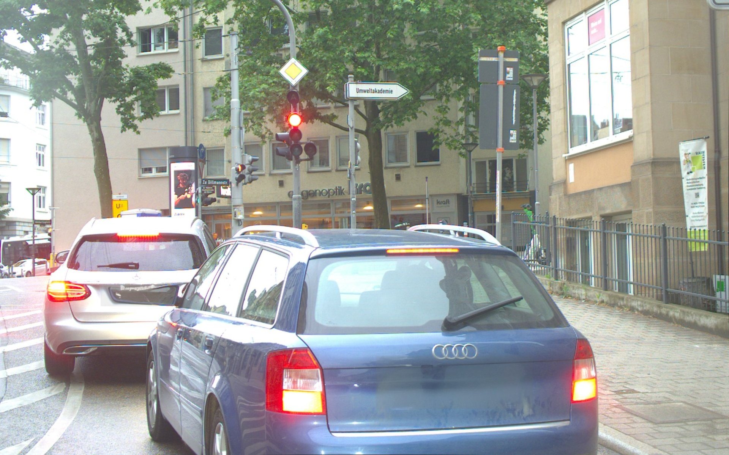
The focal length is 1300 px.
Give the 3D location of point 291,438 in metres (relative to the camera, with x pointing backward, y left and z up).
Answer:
(-5.35, 0.29, -0.88)

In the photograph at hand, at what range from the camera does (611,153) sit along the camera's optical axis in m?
19.7

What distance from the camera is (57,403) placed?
1055 centimetres

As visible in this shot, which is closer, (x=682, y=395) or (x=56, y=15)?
(x=682, y=395)

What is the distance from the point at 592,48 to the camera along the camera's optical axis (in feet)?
69.6

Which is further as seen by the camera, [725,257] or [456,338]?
[725,257]

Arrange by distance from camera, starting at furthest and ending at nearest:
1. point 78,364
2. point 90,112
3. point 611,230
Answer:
point 90,112, point 611,230, point 78,364

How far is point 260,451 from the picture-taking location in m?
5.63

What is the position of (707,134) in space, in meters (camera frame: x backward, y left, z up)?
(-17.96, -4.77, 1.21)

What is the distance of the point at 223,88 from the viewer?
51.6m

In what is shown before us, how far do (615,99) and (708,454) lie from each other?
14319 millimetres

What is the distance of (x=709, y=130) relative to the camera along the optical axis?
17941mm

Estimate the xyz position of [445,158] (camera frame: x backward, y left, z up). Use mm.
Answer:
(-63180, -4043, 3111)

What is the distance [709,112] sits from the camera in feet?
59.0

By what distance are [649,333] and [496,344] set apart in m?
9.79

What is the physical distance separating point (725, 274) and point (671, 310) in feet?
7.80

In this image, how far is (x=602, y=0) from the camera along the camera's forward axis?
2001 centimetres

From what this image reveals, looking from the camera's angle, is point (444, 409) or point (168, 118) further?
point (168, 118)

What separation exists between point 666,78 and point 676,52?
38cm

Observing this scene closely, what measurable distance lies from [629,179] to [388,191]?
31528 mm

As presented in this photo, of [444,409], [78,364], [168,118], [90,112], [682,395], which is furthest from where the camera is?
[168,118]

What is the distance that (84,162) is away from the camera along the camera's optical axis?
65.6m

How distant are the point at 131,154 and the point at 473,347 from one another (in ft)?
198
